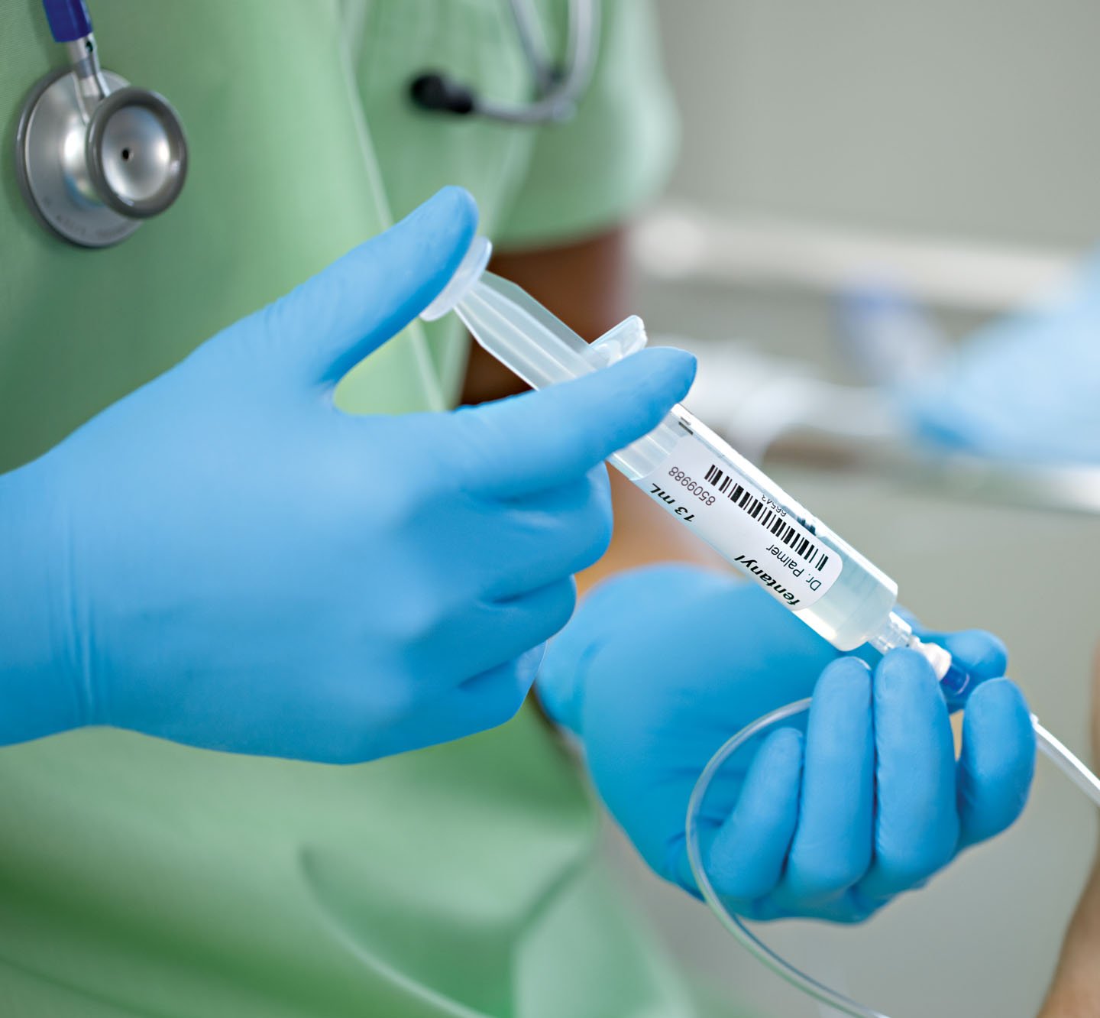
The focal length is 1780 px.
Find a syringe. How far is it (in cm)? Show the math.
Location: (701, 475)
Opposite edges: (459, 273), (960, 692)
Size in the image = sqrt((960 - 459)^2 + (692 - 273)^2) = 653 px
True size: about 15.6 cm
Depth = focal length * true size / size in the image = 1780 * 15.6 / 653 = 42.5 cm
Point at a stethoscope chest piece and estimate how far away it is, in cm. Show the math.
Location: (97, 157)
Opposite edges: (27, 102), (167, 207)
Size in the image = sqrt((167 - 27)^2 + (207 - 102)^2) = 175 px
True size: about 4.2 cm
Depth = focal length * true size / size in the image = 1780 * 4.2 / 175 = 42.7 cm
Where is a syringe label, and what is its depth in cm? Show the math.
Location: (744, 523)
Opposite edges: (664, 461), (825, 591)
Size in the image = sqrt((825 - 664)^2 + (591 - 461)^2) = 207 px
True size: about 4.9 cm
Depth = focal length * true size / size in the image = 1780 * 4.9 / 207 = 42.1 cm
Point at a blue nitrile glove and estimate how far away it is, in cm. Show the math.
Location: (784, 782)
Opposite edges: (542, 667), (1009, 821)
Size in the image = sqrt((1009 - 542)^2 + (821 - 667)^2) = 492 px
True size: about 12.5 cm
Depth = focal length * true size / size in the image = 1780 * 12.5 / 492 = 45.2 cm
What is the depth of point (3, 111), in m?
0.415
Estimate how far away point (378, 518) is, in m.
0.383
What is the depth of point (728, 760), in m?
0.485
